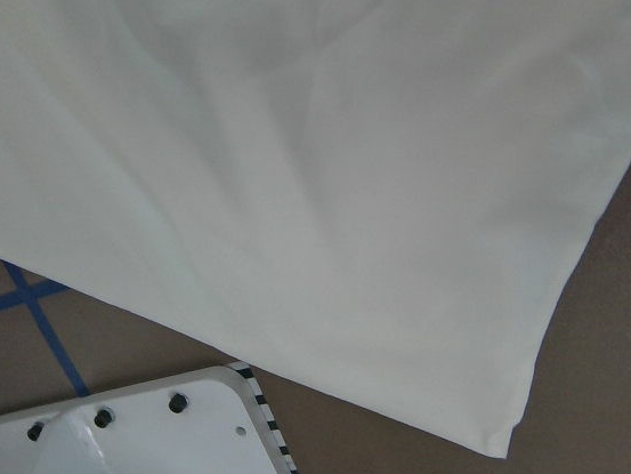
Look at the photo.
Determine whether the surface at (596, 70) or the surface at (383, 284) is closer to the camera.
It's the surface at (596, 70).
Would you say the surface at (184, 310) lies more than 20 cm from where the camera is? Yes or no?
yes
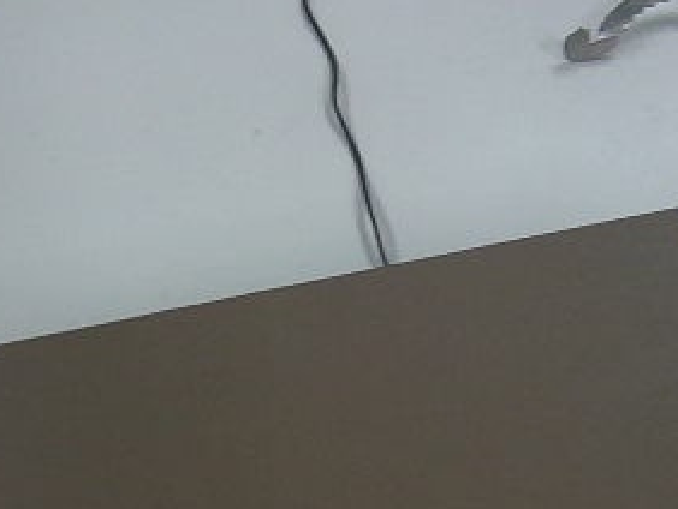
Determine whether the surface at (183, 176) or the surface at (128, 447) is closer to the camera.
It's the surface at (128, 447).
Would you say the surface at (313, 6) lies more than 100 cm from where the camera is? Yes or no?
no
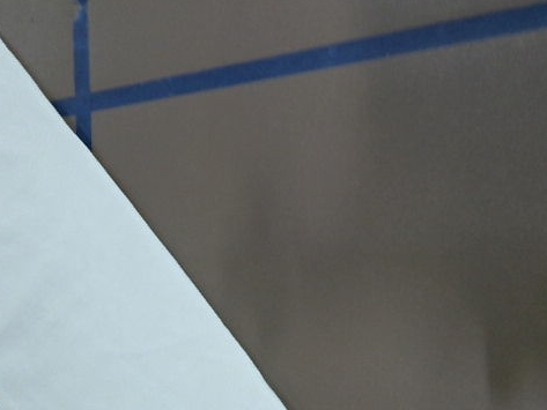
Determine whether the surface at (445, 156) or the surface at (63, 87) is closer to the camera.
It's the surface at (445, 156).
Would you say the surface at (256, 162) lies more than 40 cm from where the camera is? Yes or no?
no
